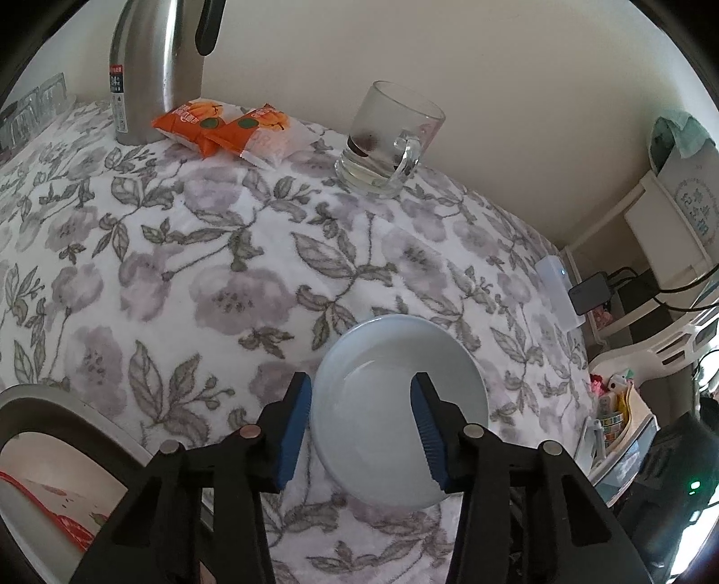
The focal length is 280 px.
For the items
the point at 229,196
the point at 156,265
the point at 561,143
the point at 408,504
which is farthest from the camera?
the point at 561,143

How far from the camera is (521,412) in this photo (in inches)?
9.00

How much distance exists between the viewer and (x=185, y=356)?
0.507ft

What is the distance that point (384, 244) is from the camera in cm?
25.2

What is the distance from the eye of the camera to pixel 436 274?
260 mm

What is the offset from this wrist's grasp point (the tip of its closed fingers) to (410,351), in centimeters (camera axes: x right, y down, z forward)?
(3.3, -0.8, 4.0)

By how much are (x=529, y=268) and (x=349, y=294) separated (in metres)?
0.290

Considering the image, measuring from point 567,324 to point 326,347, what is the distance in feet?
1.130

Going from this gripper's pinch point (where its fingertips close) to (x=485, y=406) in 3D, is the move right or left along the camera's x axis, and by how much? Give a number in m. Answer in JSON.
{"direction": "right", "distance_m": 0.082}

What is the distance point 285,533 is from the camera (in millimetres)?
127

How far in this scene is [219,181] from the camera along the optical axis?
0.719ft

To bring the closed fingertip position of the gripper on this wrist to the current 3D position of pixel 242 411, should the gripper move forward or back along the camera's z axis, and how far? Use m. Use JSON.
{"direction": "forward", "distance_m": 0.024}

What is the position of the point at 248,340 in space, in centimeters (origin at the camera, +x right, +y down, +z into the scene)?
(-7.4, 2.1, 17.5)

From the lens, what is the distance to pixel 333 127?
0.347m

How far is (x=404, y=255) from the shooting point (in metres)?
0.255

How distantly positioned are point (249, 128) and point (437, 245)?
0.232 m

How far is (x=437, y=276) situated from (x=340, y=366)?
15.3 cm

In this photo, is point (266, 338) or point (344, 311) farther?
point (344, 311)

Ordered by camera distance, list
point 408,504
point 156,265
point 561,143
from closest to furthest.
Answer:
1. point 408,504
2. point 156,265
3. point 561,143

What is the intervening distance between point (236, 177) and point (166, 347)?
172 millimetres

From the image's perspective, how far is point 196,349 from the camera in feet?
0.523

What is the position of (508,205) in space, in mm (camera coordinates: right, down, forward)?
(268, -184, 416)

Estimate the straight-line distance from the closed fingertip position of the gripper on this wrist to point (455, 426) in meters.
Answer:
0.060

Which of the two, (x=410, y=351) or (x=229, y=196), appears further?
(x=229, y=196)

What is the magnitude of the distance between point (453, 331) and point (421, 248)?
0.087m

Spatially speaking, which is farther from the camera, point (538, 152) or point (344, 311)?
point (538, 152)

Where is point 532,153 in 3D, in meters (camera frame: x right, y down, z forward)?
(0.279, -0.250, 0.324)
